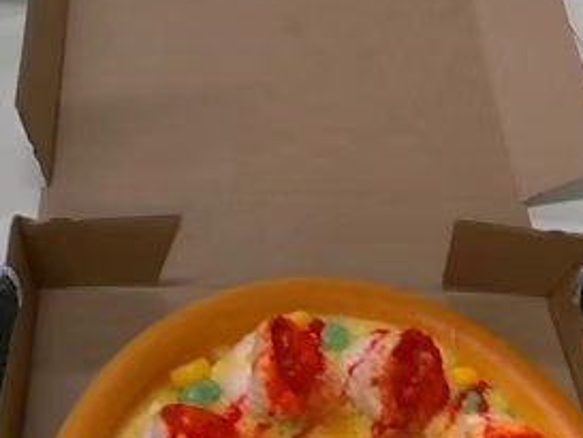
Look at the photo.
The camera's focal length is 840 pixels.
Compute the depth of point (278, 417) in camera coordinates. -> It's about 24.7 cm away.
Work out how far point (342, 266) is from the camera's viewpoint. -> Its depth is about 31.1 cm.
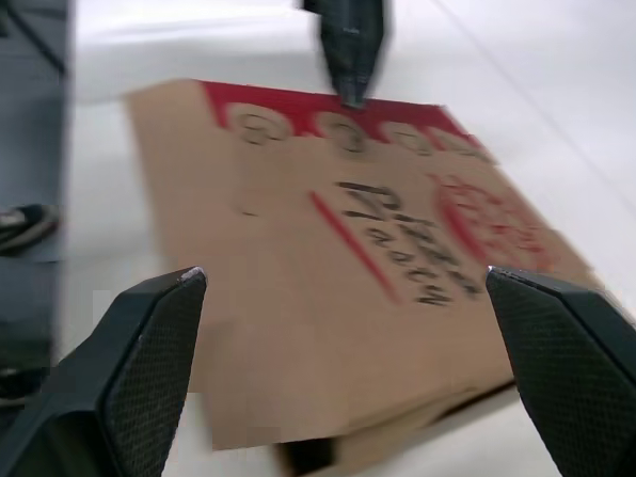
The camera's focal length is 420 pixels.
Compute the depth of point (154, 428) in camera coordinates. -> It's about 7.0 cm away.
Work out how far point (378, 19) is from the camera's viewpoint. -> Its depth is about 19.1 cm.
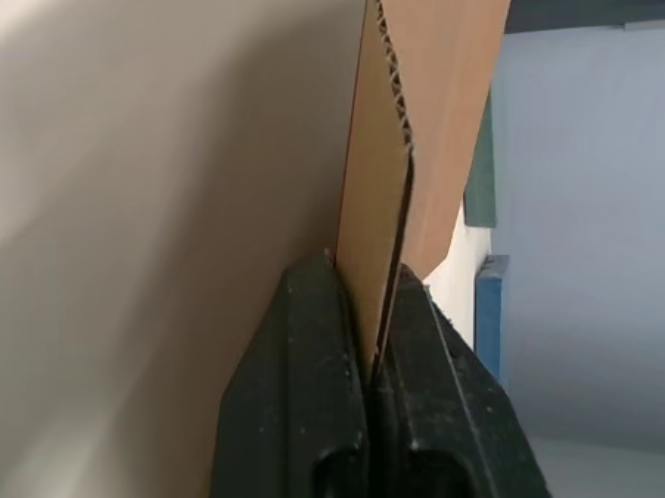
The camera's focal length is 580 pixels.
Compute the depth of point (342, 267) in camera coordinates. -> It's about 8.2 cm away.
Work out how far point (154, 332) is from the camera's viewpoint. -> Its depth is about 9.7 cm.
